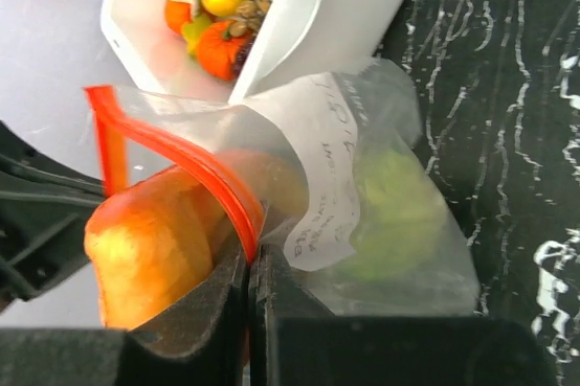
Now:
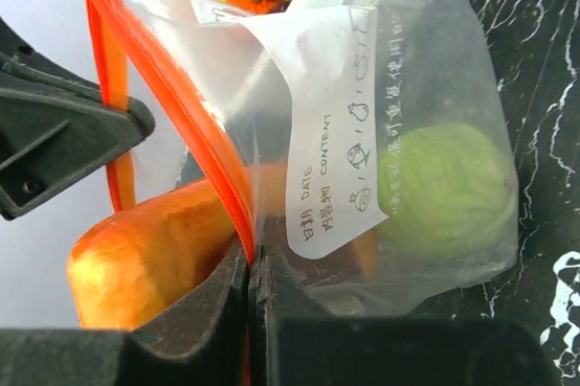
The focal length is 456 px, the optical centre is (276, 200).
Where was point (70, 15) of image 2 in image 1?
[50, 72]
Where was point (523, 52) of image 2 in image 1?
[479, 60]
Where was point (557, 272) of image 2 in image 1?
[539, 262]
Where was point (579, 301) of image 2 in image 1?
[563, 288]
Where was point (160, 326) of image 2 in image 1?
on the gripper
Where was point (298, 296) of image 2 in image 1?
on the gripper
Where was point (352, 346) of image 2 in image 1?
on the gripper
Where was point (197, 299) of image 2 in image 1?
on the gripper
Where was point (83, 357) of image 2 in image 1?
on the gripper
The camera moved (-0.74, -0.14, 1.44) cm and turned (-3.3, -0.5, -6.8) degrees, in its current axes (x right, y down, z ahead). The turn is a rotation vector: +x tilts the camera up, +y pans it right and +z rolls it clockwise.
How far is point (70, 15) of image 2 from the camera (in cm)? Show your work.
Same point in image 1: (50, 72)
Lens distortion: small
Corrected for the turn = (50, 72) rotated by (3.3, 0.5, 6.8) degrees = (69, 18)
Disparity in y = 18 - 15 = 3 px, too small to triangulate
Depth by eye ≈ 62.0 cm
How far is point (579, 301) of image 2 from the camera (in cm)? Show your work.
Same point in image 1: (563, 288)
Lens distortion: small
Corrected for the turn = (563, 288) rotated by (3.3, 0.5, 6.8) degrees = (554, 295)
Disparity in x = 554 - 579 = -25 px
Pixels from centre = 554 - 276 = 278 px
Depth = (focal length × move right - pixels from centre × move ahead) / disparity = (456 × (-0.74) - 278 × 1.44) / (-25) = (-337.44 - 400.32) / (-25) = -737.76 / (-25) = 29.5 cm
